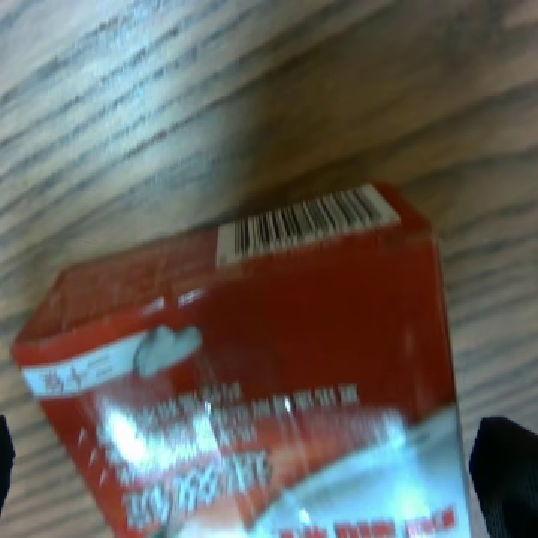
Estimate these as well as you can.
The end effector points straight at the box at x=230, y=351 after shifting 0.000 m left and 0.025 m up.
